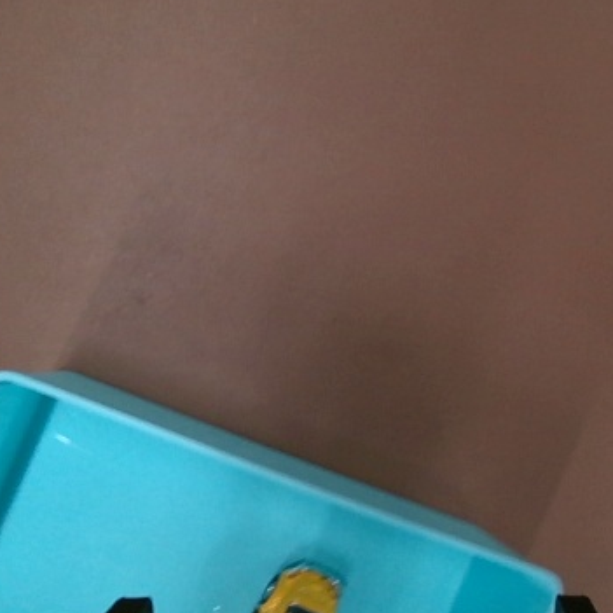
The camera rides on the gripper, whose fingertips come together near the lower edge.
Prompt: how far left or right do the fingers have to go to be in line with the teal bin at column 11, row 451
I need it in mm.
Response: left: 208 millimetres

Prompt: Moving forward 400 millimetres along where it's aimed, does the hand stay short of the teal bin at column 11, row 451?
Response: no

